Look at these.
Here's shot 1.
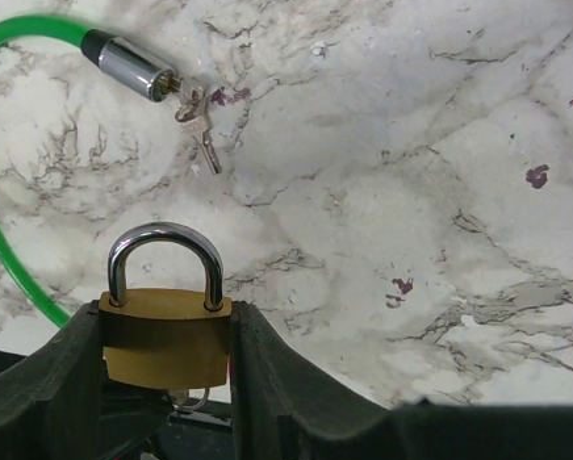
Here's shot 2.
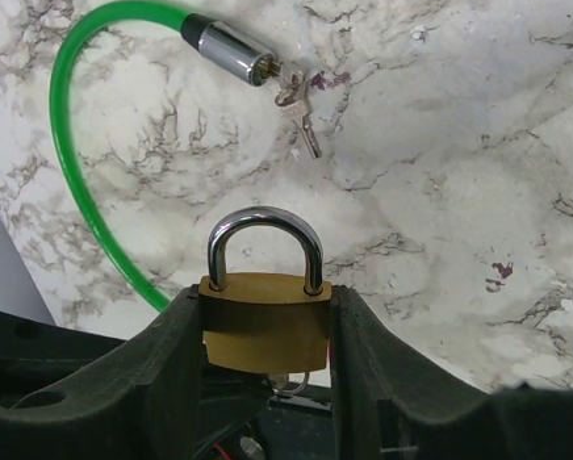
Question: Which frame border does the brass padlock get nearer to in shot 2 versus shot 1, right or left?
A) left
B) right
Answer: B) right

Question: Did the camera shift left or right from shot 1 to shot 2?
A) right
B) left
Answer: B) left

